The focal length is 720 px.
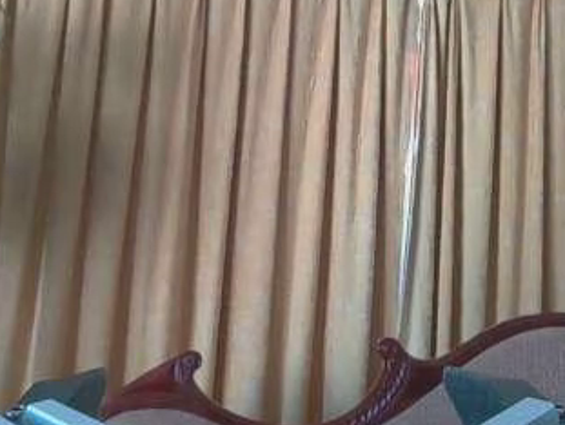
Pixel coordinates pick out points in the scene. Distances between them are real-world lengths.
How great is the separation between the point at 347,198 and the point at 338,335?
49.1 centimetres

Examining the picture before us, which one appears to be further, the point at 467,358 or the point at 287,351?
the point at 287,351

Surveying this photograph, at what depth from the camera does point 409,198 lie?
2641 mm

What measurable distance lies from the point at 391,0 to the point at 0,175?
1.59 metres

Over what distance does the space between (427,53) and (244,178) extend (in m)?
0.84

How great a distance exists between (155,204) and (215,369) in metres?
0.63

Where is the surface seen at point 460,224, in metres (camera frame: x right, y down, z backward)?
(0.653, 0.044, -2.681)

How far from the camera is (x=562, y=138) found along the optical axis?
2759 millimetres

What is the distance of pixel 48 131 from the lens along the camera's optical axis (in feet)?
8.50

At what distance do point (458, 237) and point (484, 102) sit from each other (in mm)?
520

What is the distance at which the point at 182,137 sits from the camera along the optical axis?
2.62 metres

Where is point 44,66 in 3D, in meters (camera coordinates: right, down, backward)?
(-0.886, -0.544, -2.616)

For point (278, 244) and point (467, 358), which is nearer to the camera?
point (467, 358)

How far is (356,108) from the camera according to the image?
2680 millimetres

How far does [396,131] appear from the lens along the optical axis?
267.2 cm

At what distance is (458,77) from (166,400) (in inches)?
64.14

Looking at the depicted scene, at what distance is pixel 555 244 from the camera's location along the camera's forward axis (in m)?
2.71

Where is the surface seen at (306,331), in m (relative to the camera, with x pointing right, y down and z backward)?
(0.081, 0.424, -2.564)

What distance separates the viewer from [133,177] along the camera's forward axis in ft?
8.56

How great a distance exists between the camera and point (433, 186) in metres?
2.66

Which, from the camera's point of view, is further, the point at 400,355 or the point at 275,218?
the point at 275,218
